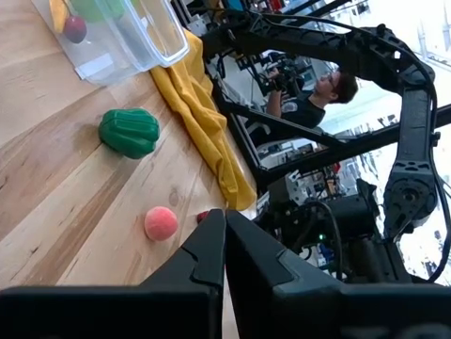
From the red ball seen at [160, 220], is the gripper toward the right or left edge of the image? Right.
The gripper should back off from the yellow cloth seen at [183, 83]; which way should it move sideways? Right.
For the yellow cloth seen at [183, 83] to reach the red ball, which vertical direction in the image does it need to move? Down.
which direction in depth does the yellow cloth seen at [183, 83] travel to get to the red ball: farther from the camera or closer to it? Closer.
